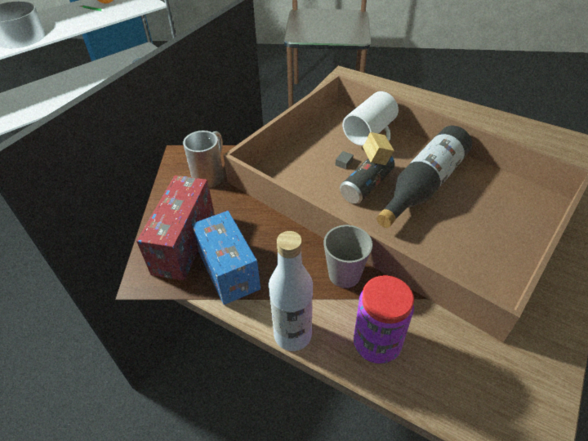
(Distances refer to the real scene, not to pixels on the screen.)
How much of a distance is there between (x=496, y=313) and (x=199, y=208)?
1.703 feet

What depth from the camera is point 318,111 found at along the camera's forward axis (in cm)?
111.6

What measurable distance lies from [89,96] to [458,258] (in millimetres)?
806

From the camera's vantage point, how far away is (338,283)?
77.6 centimetres

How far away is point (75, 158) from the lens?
98.3cm

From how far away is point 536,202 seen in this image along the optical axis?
907 millimetres

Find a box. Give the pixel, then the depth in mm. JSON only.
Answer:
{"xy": [175, 228], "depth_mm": 757}

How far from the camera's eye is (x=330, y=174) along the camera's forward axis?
97.6cm

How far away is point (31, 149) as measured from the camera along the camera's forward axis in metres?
0.887

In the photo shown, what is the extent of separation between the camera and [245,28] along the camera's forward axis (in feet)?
4.373

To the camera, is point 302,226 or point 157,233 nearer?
point 157,233

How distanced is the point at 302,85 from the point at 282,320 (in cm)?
241.7

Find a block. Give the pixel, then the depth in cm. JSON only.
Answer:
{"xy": [378, 149], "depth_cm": 88.8}

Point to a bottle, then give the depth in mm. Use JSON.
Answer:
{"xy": [291, 295], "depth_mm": 601}

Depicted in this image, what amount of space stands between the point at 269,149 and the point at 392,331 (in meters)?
0.545

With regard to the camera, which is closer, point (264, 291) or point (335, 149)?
point (264, 291)

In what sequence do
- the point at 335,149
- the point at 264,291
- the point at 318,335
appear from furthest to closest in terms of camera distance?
the point at 335,149 → the point at 264,291 → the point at 318,335

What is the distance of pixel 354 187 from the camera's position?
0.877m

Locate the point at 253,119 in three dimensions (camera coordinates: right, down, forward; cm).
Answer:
(-13.9, -34.7, 156.4)

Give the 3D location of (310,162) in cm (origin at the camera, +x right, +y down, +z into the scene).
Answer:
(3.7, -12.9, 100.4)

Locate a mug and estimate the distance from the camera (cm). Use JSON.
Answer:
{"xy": [374, 117], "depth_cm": 96.7}
